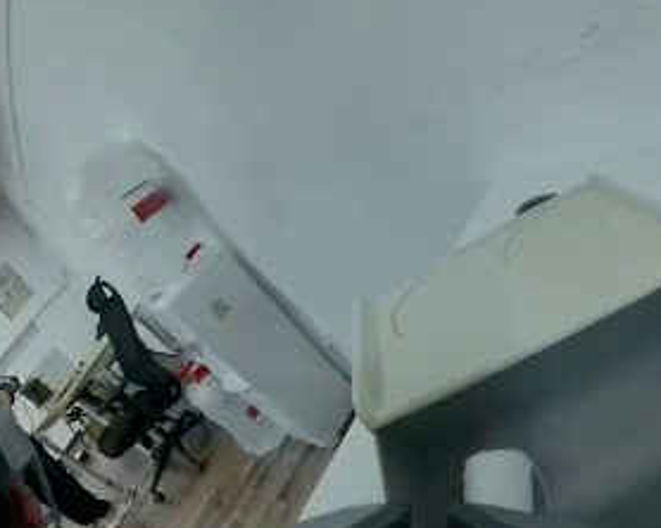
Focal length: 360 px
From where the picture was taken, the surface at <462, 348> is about 0.204 metres away.
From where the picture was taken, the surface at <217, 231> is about 1.217 metres away.
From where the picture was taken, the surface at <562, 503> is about 0.141 metres away.
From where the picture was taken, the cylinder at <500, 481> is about 0.149 metres away.
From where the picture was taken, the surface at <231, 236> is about 1.194 metres away.
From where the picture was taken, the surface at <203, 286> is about 1.168 metres away.
